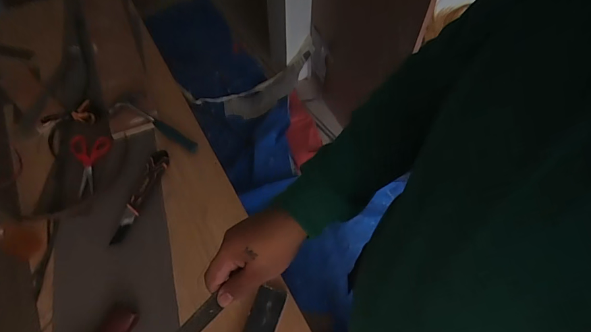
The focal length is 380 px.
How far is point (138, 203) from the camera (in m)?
0.858
